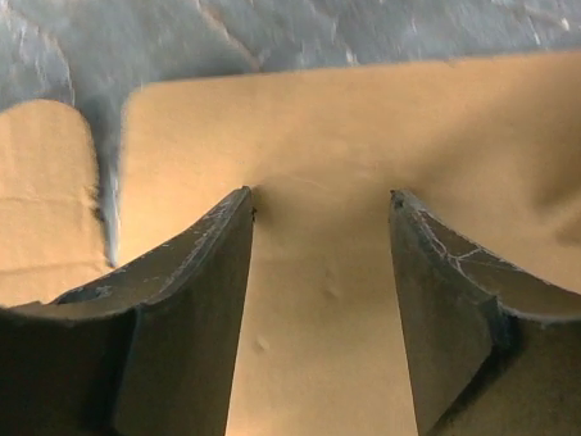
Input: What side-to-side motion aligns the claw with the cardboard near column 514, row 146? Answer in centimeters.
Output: 6 right
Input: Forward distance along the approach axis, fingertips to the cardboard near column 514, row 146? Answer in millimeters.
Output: 16
